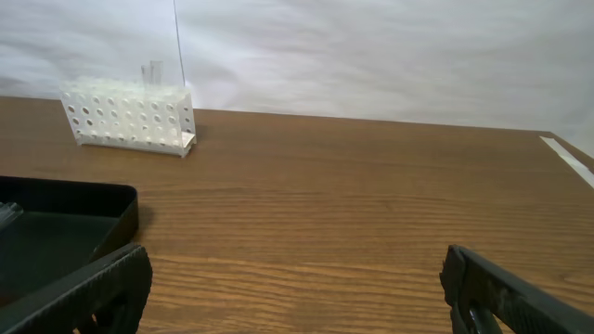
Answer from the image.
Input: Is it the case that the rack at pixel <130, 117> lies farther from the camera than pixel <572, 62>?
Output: no
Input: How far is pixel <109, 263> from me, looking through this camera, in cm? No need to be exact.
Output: 8 centimeters
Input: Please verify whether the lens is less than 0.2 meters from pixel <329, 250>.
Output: no
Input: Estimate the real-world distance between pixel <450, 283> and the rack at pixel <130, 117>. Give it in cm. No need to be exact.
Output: 47 centimeters
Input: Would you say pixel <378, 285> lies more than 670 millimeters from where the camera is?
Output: no
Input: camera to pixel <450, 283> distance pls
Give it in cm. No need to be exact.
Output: 9 centimeters
